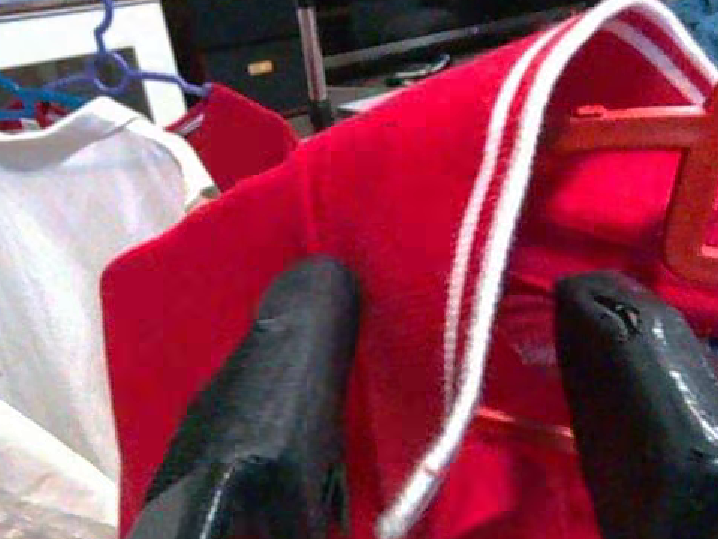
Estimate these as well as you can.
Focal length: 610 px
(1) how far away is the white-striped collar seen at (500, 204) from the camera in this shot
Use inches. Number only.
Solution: 3.1
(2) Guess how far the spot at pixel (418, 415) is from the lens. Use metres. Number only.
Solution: 0.090
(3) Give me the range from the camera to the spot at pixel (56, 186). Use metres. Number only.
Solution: 0.584
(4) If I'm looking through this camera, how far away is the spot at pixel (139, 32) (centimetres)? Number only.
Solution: 99.2
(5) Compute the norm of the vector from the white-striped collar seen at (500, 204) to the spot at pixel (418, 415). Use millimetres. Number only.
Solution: 33
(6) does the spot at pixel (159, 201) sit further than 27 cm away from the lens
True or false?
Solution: true
